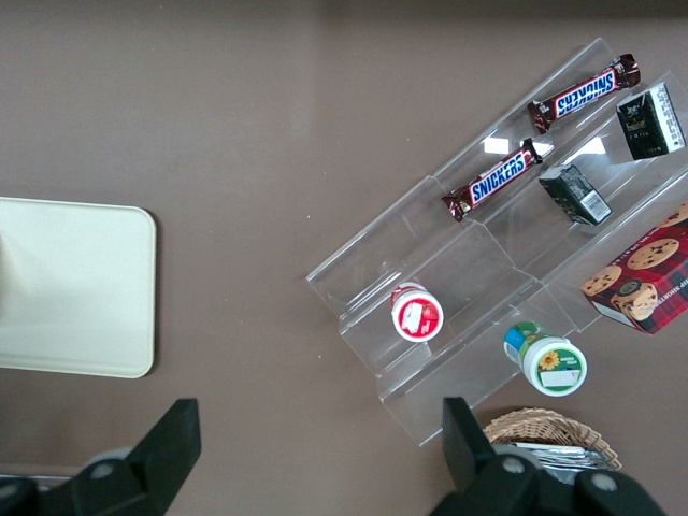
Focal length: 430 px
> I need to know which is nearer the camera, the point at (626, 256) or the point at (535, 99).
the point at (626, 256)
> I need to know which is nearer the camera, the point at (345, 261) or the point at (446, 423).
the point at (446, 423)
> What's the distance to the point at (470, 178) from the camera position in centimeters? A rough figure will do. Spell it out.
fifty-nine centimetres
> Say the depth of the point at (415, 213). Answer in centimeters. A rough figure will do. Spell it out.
sixty centimetres
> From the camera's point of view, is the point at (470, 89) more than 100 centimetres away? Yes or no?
no
